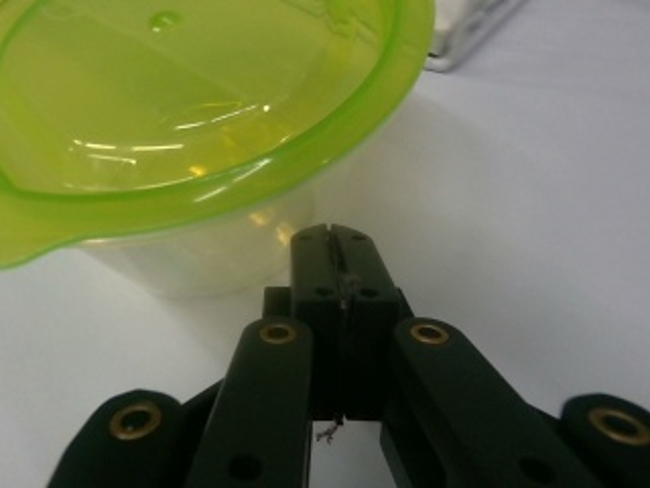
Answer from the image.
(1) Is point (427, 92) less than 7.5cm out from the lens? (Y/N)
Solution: N
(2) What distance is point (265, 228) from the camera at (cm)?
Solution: 11.7
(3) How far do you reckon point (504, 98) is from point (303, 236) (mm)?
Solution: 107
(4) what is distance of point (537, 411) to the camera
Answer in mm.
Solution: 64
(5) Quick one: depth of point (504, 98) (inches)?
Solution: 6.4
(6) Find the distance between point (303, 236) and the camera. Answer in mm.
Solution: 99
